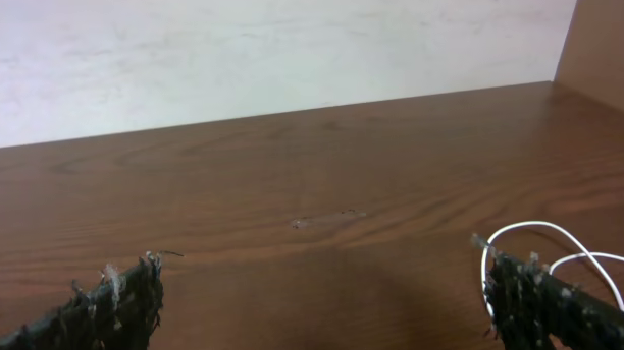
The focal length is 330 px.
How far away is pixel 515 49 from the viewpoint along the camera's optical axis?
23.66 inches

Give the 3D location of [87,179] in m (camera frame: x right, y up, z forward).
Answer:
(-0.309, -0.006, 0.453)

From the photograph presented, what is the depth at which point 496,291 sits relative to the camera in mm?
83

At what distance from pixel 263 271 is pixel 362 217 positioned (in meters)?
0.12

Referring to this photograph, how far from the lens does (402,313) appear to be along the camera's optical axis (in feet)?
0.85

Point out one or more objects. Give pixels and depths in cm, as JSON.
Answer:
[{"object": "pale wall", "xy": [246, 50], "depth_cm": 54.6}]

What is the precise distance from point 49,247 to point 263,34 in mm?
411

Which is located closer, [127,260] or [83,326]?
[83,326]

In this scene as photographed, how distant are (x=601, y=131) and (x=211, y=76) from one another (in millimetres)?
606

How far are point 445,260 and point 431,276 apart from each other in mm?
23

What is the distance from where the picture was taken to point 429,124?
0.52 m

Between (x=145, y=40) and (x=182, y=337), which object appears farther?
(x=145, y=40)

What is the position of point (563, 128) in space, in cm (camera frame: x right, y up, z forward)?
(37.3, 6.9, 48.3)

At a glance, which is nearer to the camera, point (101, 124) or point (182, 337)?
point (182, 337)

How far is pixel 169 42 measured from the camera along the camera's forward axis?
0.53 m

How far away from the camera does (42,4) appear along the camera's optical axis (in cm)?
47.7

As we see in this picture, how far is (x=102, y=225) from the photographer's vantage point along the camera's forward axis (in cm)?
37.1

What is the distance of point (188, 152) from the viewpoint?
49.8cm
